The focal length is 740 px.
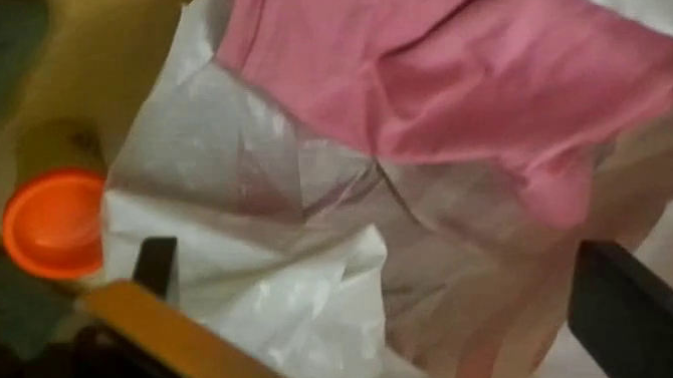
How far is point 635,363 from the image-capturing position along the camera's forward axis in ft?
0.485

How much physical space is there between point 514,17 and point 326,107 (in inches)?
3.18

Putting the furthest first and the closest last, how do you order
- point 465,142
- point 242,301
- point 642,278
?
point 465,142
point 242,301
point 642,278

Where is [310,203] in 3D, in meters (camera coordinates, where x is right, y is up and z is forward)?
(-0.013, -0.006, 0.348)

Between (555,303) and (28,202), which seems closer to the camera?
(28,202)

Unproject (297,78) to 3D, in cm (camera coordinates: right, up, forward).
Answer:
(-1.6, 4.5, 29.8)

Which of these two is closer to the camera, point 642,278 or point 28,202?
point 642,278

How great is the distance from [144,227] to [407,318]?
0.473 ft

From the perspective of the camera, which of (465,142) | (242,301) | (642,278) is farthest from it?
(465,142)

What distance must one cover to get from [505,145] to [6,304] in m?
0.240

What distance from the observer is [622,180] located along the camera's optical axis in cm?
34.8

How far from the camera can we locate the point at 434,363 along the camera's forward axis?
1.151 ft

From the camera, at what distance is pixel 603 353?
158 millimetres

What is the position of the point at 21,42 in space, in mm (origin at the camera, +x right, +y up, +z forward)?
(-128, 60, 284)

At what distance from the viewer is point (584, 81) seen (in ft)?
1.011

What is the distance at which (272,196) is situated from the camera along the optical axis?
0.332 m

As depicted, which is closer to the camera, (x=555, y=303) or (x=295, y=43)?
(x=295, y=43)

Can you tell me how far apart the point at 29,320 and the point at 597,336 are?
280 millimetres

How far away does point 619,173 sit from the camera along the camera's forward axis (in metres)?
0.350

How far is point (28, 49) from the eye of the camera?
289mm

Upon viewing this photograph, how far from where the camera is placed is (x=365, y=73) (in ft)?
0.992

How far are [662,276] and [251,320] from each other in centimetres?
16.9

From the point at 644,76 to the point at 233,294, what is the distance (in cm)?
18.2
